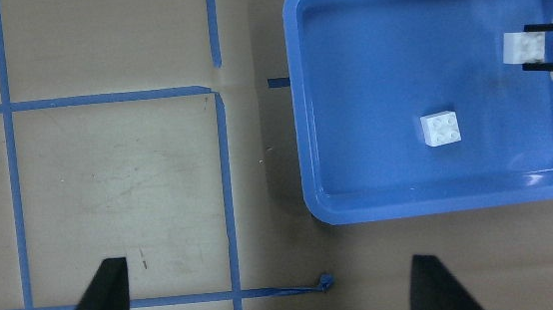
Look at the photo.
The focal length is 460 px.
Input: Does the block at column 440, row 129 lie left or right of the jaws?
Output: The answer is right.
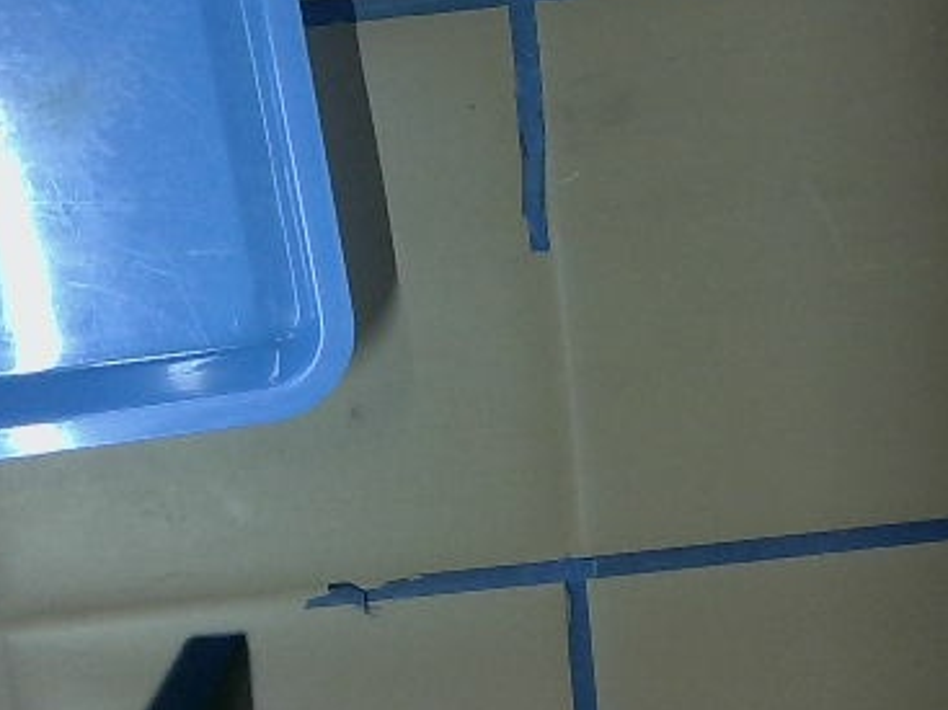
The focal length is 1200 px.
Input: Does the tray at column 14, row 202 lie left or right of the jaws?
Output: The answer is left.
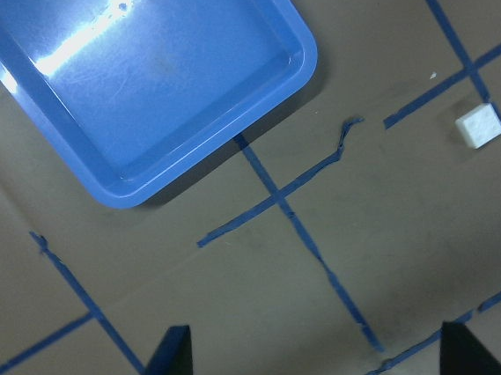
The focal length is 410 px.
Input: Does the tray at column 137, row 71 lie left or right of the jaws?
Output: The answer is left.
